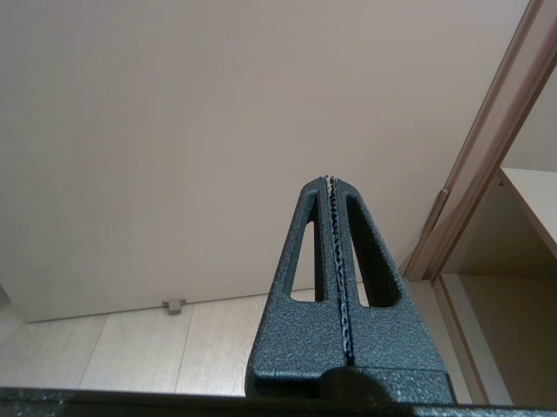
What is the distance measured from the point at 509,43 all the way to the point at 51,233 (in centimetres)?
83.0

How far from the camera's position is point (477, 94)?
636 mm

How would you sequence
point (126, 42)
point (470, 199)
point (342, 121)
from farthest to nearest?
point (470, 199), point (342, 121), point (126, 42)

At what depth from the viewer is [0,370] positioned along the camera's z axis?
759 mm

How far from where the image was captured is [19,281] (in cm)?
73.2

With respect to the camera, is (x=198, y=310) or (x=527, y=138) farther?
(x=198, y=310)

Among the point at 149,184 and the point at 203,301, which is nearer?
the point at 149,184

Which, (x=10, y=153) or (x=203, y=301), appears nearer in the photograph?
(x=10, y=153)

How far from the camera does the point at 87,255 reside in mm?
721

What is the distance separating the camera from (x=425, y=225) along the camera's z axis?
0.859m

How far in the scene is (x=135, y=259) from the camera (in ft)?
2.466

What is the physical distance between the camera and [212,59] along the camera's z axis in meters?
0.523

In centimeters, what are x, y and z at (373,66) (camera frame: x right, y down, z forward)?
(14.7, -21.9, 57.2)

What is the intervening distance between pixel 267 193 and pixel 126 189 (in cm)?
24.4

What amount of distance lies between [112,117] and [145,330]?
493 millimetres

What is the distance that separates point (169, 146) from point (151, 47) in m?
0.153

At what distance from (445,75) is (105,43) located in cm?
50.9

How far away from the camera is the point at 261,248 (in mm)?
805

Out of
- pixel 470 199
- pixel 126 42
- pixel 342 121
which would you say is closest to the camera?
pixel 126 42

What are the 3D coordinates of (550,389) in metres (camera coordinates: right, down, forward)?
(0.573, 0.383, 0.758)

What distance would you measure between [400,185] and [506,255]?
377mm

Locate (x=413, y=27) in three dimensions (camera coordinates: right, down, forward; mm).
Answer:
(200, -267, 541)

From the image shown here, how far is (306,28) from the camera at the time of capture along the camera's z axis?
518mm
